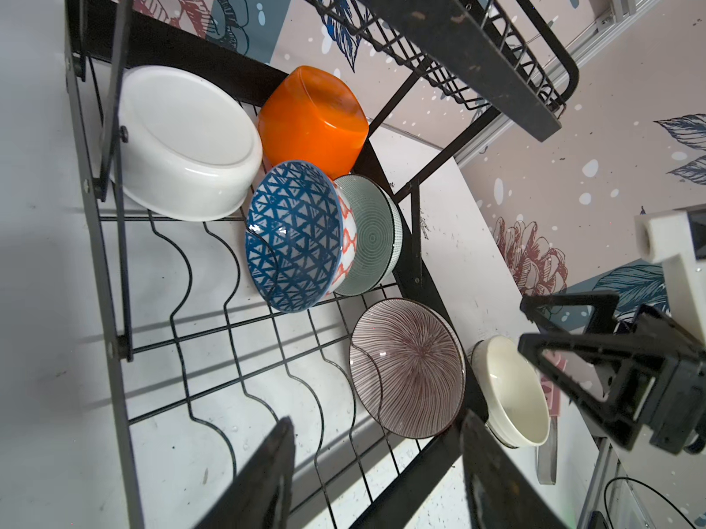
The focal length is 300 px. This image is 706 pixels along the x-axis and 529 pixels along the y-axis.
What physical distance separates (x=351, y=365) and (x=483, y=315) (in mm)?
326

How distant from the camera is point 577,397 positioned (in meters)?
0.189

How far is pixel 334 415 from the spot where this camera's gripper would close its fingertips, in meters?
0.200

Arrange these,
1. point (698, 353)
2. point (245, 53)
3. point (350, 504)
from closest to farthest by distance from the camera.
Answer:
point (698, 353), point (350, 504), point (245, 53)

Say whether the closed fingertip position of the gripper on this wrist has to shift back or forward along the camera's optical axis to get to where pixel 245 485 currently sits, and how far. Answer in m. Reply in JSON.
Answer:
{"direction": "back", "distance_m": 0.025}

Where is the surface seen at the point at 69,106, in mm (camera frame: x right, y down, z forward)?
(-232, -122, 262)

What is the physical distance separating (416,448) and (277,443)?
277mm

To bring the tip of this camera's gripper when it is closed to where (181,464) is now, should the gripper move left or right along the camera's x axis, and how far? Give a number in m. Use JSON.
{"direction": "left", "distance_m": 0.117}

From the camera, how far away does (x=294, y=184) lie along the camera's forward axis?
0.897 ft

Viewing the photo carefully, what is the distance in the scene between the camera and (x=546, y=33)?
23.0 centimetres

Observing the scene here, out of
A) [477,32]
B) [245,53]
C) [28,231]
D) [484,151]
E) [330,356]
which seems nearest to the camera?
[477,32]

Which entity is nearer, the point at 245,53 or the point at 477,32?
the point at 477,32

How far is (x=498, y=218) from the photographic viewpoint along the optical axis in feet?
2.511

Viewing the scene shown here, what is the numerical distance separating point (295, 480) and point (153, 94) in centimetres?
28.5

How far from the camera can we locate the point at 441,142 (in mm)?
773

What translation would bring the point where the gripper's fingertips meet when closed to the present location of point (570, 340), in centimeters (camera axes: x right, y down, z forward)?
(14.0, 0.0, 9.6)

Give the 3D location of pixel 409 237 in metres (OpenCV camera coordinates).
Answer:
(0.070, -0.031, 0.359)

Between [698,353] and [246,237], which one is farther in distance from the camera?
[246,237]

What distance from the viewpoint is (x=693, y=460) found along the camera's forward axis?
52.2cm

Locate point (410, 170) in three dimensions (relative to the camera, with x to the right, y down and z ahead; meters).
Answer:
(0.118, -0.178, 0.590)

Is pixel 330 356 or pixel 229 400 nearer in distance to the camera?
pixel 229 400

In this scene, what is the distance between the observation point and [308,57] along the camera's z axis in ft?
1.555

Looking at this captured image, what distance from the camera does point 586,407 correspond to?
7.36 inches

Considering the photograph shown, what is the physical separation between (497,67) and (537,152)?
69.1 cm

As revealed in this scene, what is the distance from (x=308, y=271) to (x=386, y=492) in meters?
0.193

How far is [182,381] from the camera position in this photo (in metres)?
0.223

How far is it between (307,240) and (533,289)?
64.7cm
